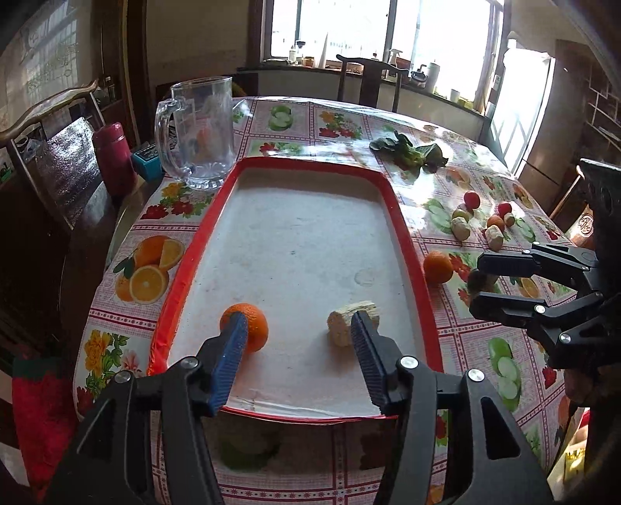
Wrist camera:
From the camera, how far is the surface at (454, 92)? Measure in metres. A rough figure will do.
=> 1.17
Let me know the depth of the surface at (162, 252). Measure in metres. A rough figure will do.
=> 0.23
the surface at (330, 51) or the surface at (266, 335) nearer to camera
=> surface at (266, 335)
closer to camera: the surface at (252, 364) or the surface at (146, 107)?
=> surface at (252, 364)
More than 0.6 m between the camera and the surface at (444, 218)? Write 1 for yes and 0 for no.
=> 0
